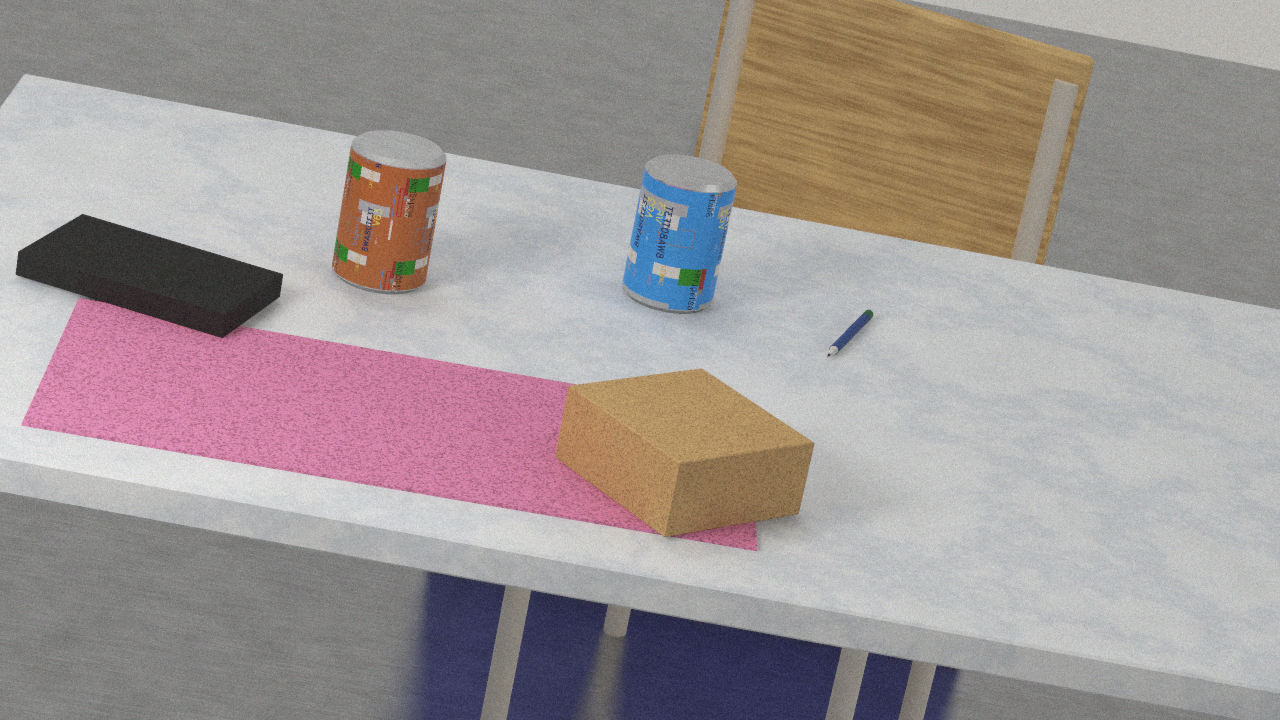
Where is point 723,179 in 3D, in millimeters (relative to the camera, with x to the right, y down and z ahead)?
(66, -142, 2587)

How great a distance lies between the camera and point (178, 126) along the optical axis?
9.171 ft

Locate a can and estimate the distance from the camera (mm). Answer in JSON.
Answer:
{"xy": [388, 212], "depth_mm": 2500}

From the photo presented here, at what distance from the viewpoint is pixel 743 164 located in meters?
3.745

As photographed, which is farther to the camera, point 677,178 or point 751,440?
point 677,178

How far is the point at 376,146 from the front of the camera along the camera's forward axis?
2507 mm

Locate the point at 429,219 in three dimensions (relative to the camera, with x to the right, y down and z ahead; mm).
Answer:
(-162, -108, 2522)

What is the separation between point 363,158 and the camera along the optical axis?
8.183 ft

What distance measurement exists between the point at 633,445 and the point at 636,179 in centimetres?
333.3

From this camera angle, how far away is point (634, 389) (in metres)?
2.295

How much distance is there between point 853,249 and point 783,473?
59.5cm

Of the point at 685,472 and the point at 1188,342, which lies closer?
the point at 685,472

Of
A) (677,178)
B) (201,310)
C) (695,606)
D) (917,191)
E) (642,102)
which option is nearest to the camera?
(695,606)

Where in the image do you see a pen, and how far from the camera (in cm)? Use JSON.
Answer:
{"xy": [850, 332], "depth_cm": 261.8}

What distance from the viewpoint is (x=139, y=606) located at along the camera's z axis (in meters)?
3.823

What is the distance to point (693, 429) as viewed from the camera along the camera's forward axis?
88.53 inches

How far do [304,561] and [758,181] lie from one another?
2.472 feet

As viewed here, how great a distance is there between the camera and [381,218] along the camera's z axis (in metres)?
2.502

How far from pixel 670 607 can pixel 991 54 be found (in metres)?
1.555
